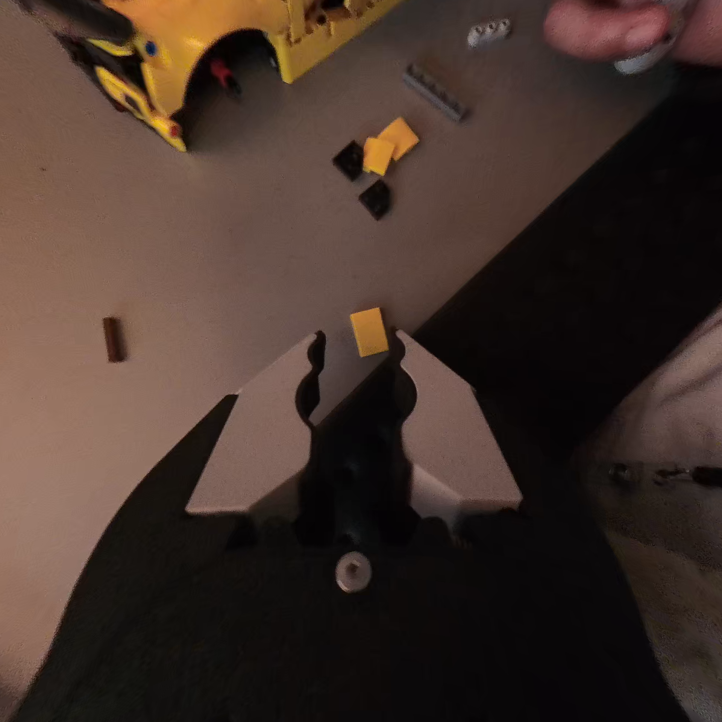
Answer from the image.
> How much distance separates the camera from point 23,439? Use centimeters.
Approximately 15.7 cm
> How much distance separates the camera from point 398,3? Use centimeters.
Approximately 17.0 cm
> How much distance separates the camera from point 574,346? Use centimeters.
Approximately 15.3 cm
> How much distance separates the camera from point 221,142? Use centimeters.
Approximately 16.4 cm
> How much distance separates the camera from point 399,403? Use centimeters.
Approximately 11.3 cm
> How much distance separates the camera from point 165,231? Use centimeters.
Approximately 16.2 cm
